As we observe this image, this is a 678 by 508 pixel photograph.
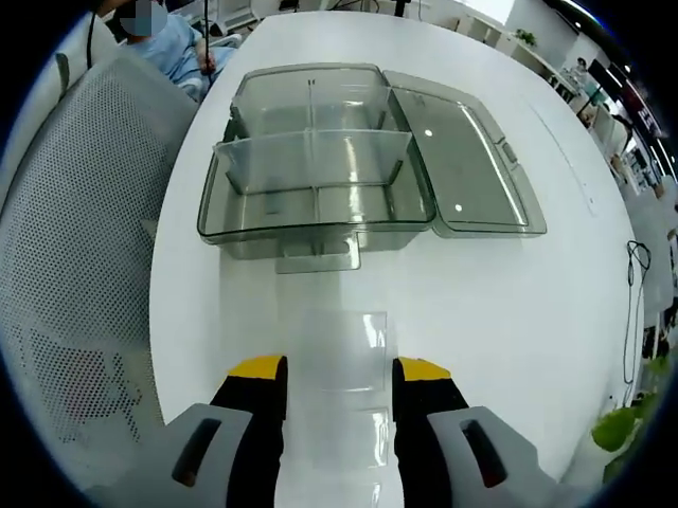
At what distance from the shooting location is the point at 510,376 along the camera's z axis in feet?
0.385

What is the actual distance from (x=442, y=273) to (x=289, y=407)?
0.129 metres

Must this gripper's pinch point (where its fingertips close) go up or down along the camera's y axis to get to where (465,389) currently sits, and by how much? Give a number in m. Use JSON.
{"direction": "down", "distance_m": 0.027}

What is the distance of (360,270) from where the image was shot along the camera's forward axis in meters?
0.137

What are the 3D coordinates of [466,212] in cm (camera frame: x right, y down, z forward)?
(8.0, -3.0, 12.3)

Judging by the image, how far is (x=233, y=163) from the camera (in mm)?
114

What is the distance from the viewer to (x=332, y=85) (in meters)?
0.156

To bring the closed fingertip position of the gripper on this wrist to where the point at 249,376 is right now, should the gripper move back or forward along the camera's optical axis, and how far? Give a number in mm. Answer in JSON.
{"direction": "back", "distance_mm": 44}

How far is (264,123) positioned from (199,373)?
206mm

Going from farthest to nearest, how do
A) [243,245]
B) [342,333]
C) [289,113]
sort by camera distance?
[289,113], [342,333], [243,245]

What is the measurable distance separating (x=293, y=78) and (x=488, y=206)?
0.614 feet

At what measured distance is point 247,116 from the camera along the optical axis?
0.442 feet

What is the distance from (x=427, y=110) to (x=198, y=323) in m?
0.239

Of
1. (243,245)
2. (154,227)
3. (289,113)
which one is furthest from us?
(289,113)

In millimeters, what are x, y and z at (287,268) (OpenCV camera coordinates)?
(-32, 6, 135)

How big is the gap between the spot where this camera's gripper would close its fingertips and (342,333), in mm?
19

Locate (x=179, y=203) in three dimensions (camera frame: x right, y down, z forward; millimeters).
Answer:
(-130, -45, 145)

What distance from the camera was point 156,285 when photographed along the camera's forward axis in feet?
0.414

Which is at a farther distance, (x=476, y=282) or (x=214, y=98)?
(x=214, y=98)

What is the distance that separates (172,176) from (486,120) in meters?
0.305

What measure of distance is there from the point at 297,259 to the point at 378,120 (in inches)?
5.00

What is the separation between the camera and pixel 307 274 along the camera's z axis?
0.134 m

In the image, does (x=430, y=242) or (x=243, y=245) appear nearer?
(x=243, y=245)

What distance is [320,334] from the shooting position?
0.410 ft

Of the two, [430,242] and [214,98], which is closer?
[430,242]

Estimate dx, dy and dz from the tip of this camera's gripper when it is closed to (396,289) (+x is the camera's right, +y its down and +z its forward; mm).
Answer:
(31, -43, 9)

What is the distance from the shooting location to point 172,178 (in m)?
0.152
